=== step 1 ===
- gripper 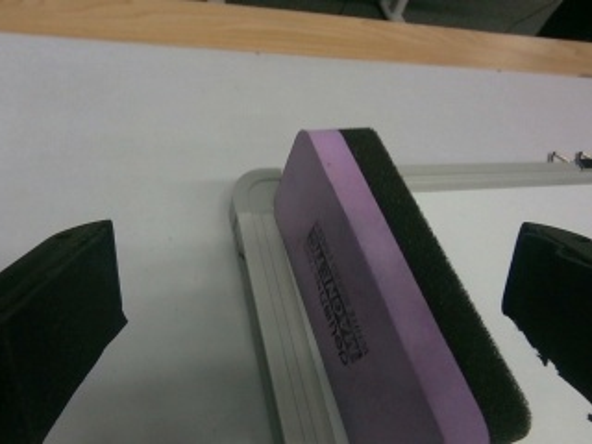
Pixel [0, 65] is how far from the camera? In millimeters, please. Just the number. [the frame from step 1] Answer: 202
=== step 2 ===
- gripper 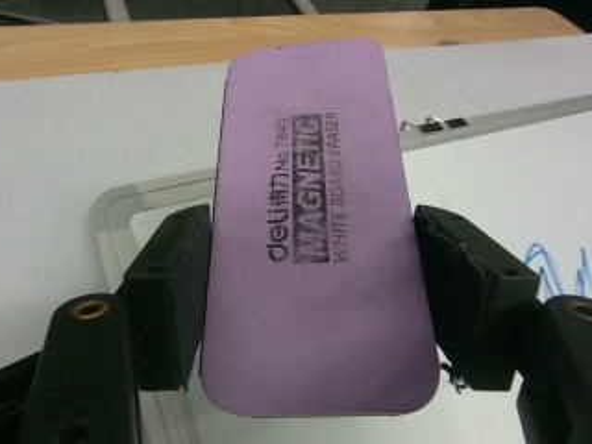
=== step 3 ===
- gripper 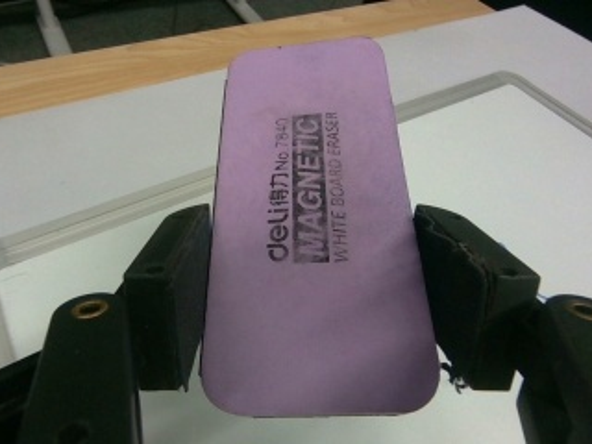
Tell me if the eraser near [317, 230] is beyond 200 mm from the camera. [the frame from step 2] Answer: no
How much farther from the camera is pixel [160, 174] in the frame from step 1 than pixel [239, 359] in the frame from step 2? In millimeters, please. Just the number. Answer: 100
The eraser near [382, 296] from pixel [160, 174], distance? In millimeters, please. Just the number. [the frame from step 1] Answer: 125
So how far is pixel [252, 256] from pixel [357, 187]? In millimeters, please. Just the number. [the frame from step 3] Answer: 30
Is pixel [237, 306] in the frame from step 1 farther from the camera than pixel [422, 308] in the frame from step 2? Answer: yes
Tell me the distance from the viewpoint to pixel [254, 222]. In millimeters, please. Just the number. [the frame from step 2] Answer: 99
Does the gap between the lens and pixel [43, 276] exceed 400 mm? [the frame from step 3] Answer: no
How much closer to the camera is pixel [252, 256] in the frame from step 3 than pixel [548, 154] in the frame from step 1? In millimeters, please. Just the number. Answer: 179
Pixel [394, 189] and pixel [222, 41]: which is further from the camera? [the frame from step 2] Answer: pixel [222, 41]
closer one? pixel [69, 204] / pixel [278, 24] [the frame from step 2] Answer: pixel [69, 204]
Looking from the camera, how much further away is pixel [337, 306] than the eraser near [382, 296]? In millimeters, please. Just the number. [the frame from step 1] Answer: 22
